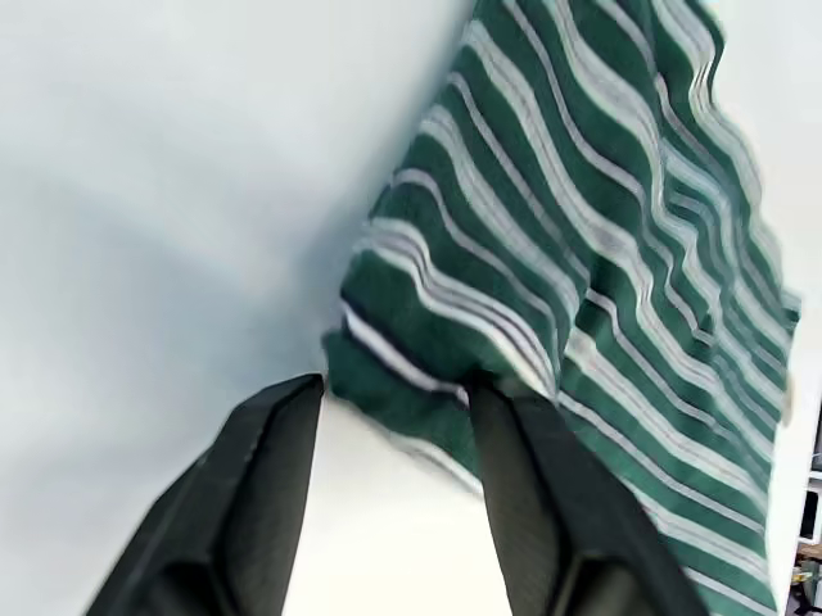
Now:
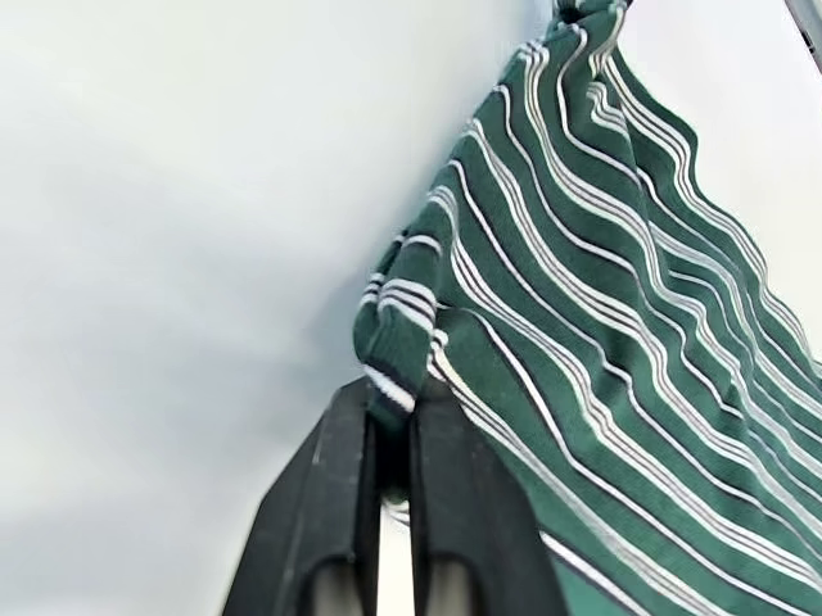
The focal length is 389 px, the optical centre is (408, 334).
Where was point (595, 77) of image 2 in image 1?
out of view
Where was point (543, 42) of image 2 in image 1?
out of view
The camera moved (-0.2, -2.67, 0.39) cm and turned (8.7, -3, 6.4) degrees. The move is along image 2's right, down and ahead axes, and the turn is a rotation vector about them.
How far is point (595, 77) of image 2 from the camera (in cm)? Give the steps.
Same point in image 1: out of view, so can't triangulate
Depth ≈ 18.2 cm
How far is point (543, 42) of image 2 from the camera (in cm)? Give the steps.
Same point in image 1: out of view, so can't triangulate
Depth ≈ 17.1 cm
